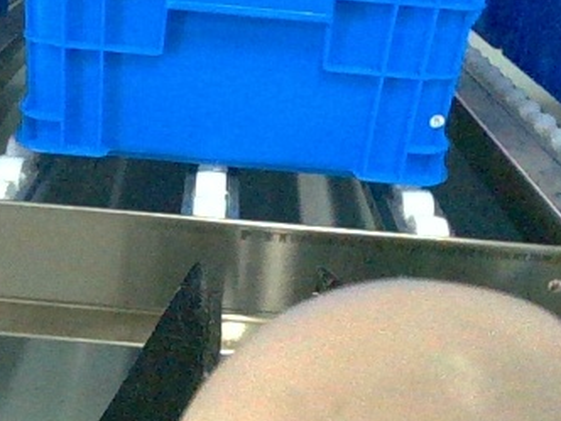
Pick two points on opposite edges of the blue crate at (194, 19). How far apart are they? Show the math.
Real span ≈ 29.1 cm
Edge pixels: (25, 4), (464, 43)
Apparent span = √((464 − 25)² + (43 − 4)²) = 441 px
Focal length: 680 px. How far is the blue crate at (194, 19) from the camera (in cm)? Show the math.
Distance = focal length × real span ÷ apparent span = 680 × 29.1 ÷ 441 = 44.9 cm
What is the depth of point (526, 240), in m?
0.484
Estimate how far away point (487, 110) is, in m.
0.580
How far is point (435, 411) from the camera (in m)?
0.068
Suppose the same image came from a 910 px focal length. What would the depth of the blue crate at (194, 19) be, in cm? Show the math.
Distance = focal length × real span ÷ apparent span = 910 × 29.1 ÷ 441 = 60.0 cm
